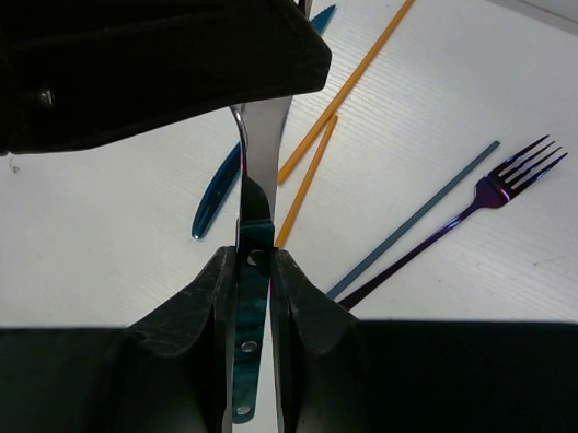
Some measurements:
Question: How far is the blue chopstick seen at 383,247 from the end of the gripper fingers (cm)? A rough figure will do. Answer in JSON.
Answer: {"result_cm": 19}

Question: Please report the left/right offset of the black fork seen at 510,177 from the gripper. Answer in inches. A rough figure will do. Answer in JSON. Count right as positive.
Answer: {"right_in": 7}

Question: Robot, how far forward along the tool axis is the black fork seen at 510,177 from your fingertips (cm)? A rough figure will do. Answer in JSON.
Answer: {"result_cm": 12}

